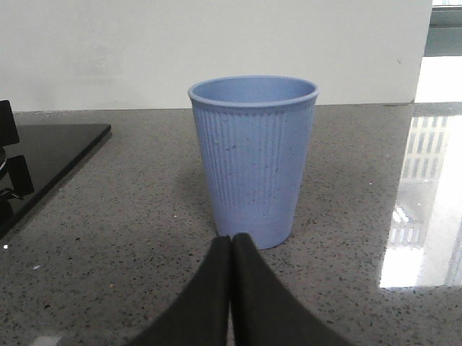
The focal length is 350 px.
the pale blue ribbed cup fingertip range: 9 cm.
